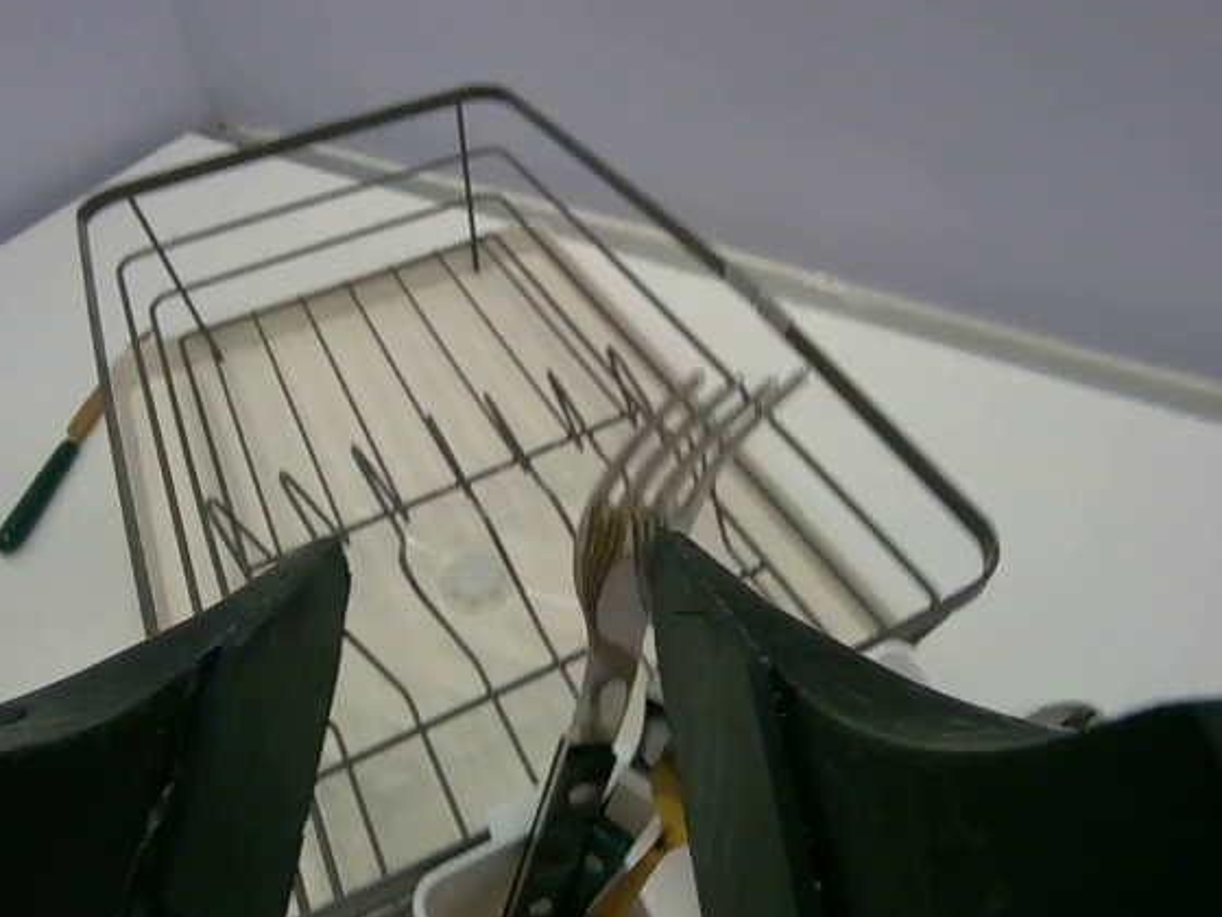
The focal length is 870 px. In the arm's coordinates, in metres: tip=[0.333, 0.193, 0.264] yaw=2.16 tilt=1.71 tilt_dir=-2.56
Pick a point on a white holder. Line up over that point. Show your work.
White holder: at (459, 900)
Where the gripper would land: (538, 796)
Gap right in the image ≈ -0.021 m
Gap up in the image ≈ -0.016 m
Image right, in the arm's axes = (cos(yaw), sin(yaw)) = (cos(2.16), sin(2.16)) = (-0.556, 0.831)
Image up, in the arm's axes = (-sin(yaw), cos(yaw)) = (-0.831, -0.556)
Move = gap right · image right + gap up · image up = -0.021 · (-0.556, 0.831) + (-0.016) · (-0.831, -0.556) = (0.025, -0.009) m
Goal = tip + move = (0.333, 0.193) + (0.025, -0.009) = (0.358, 0.184) m
Distance to move = √(0.025² + (-0.009)²) = 0.027 m
Lined up to begin with (within 0.02 m)? 0.027 ≥ 0.02, so no
